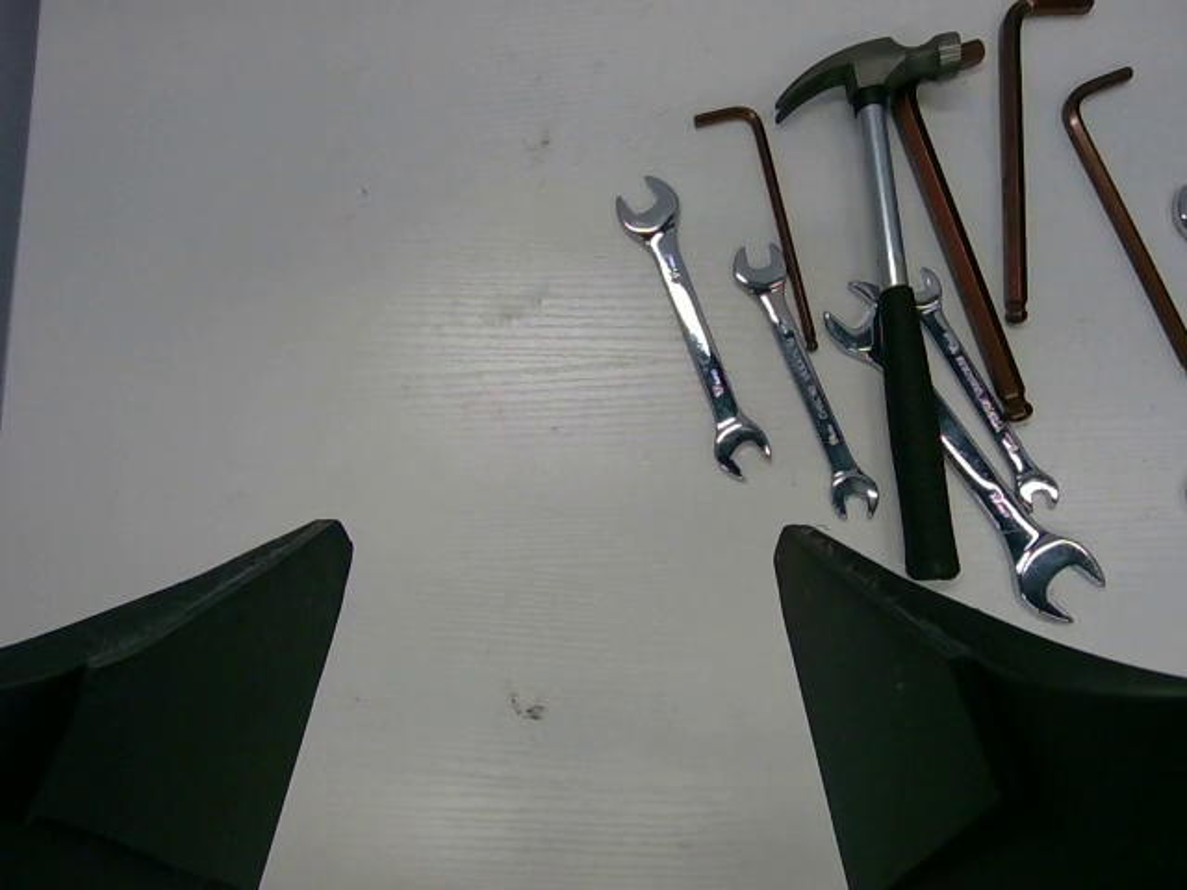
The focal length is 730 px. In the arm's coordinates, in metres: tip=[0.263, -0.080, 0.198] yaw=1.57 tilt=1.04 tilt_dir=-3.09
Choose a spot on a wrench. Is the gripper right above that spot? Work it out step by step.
Wrench: at (694, 334)
Where the gripper would land: (607, 556)
Error right in the image: about 0.041 m
Error up in the image: about 0.102 m
Image right, in the arm's axes = (cos(yaw), sin(yaw)) = (cos(1.57), sin(1.57)) = (0.001, 1.000)
Image up, in the arm's axes = (-sin(yaw), cos(yaw)) = (-1.000, 0.001)
Move = error right * image right + error up * image up = 0.041 * (0.001, 1.000) + 0.102 * (-1.000, 0.001) = (-0.102, 0.041) m
Goal = tip + move = (0.263, -0.080) + (-0.102, 0.041) = (0.161, -0.039) m
Length of the move = sqrt((-0.102)^2 + 0.041^2) = 0.110 m
Lined up (within 0.02 m)? 0.110 >= 0.02, so no
